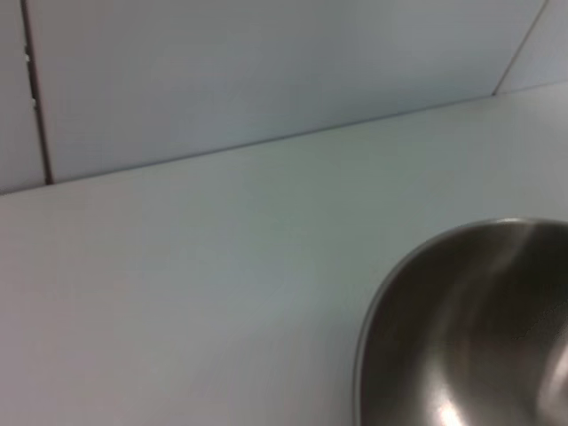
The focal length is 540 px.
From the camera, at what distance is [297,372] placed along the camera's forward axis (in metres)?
0.281

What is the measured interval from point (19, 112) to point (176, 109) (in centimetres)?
9.0

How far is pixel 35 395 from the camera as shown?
25.0cm

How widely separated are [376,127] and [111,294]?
256 millimetres

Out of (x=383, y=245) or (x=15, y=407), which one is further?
(x=383, y=245)

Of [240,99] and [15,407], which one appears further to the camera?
[240,99]

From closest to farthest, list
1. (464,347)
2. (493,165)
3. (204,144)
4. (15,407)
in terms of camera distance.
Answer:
(15,407)
(464,347)
(204,144)
(493,165)

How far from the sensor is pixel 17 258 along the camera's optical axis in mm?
298

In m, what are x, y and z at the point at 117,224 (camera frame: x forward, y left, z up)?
(0.326, 0.096, -0.006)

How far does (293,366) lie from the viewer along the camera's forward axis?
283 mm

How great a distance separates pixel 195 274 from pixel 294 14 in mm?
169

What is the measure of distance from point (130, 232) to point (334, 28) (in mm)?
186

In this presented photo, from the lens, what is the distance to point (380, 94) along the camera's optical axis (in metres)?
0.432

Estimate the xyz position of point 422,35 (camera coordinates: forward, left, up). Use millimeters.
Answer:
(403, -106, 133)

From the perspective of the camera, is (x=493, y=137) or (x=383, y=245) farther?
(x=493, y=137)

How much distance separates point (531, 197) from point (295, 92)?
199 mm

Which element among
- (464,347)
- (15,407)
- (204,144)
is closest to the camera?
(15,407)

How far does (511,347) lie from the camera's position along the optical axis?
0.296 m

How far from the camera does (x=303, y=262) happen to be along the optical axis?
0.332 metres

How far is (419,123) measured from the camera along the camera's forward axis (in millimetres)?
460

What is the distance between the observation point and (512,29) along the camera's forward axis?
45.2 centimetres

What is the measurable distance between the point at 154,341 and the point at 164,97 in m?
0.148

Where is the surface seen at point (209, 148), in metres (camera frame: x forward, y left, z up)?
(0.385, 0.049, 0.047)
